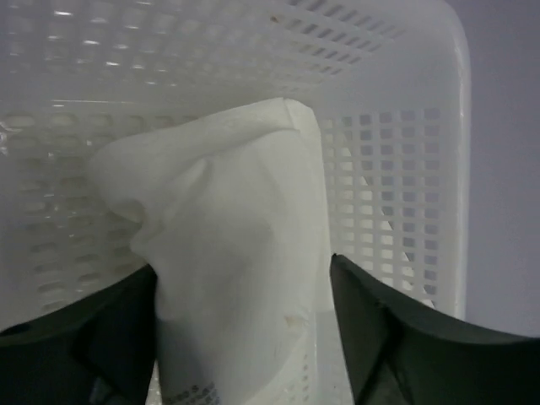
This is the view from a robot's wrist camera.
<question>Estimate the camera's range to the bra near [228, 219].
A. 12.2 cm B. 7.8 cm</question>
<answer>A</answer>
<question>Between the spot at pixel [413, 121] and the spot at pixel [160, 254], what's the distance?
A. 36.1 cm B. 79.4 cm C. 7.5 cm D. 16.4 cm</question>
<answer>D</answer>
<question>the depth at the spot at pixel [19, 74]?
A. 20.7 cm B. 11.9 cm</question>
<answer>B</answer>
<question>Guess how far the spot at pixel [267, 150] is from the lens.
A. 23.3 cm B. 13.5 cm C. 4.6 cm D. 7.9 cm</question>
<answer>B</answer>
